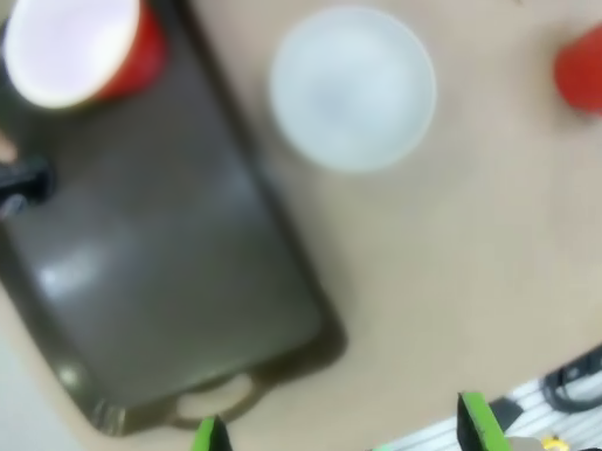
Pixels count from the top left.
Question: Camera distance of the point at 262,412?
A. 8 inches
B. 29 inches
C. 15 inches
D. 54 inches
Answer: C. 15 inches

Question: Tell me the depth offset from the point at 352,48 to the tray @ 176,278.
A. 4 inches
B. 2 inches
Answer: B. 2 inches

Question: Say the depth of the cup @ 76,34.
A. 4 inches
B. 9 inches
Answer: B. 9 inches

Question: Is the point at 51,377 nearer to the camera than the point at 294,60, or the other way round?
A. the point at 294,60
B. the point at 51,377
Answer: A. the point at 294,60

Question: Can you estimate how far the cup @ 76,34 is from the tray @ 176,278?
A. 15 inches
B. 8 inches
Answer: B. 8 inches

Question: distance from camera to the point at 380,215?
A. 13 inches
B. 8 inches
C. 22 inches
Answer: A. 13 inches

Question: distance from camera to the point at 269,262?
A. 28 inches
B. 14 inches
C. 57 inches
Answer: B. 14 inches

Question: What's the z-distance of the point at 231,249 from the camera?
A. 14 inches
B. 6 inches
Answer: A. 14 inches

